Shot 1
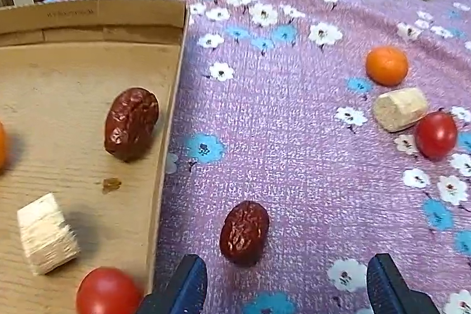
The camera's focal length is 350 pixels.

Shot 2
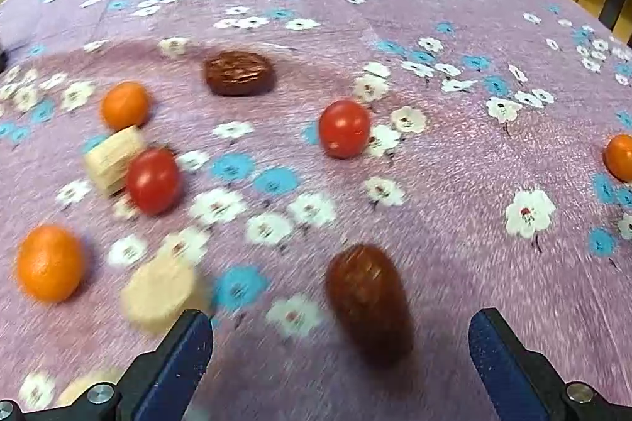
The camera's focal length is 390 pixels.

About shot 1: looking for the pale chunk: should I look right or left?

right

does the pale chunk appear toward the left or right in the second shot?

left

